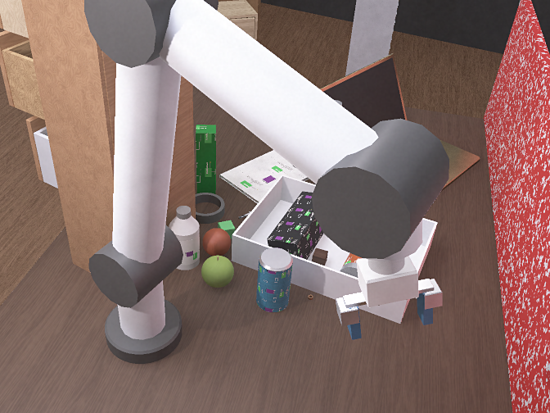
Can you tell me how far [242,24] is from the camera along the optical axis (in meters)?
2.660

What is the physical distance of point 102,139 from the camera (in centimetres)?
99.5

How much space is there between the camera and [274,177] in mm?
1558

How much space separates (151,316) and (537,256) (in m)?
0.696

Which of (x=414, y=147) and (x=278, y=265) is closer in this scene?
(x=414, y=147)

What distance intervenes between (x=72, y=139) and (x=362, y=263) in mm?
595

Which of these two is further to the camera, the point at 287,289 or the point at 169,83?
the point at 287,289

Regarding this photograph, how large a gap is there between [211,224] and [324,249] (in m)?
0.273

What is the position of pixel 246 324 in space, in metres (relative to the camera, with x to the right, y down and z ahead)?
(-0.056, 0.232, 1.165)

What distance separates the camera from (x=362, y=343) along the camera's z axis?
3.769ft

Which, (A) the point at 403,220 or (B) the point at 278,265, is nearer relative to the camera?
(A) the point at 403,220

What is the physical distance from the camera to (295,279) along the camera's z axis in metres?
1.254

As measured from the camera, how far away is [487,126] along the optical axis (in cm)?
181.7

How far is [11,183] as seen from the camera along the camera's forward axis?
269.8cm

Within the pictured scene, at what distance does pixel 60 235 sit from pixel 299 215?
0.547 meters

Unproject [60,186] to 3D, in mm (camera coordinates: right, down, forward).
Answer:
(-419, -39, 1139)

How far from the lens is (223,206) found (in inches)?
55.92
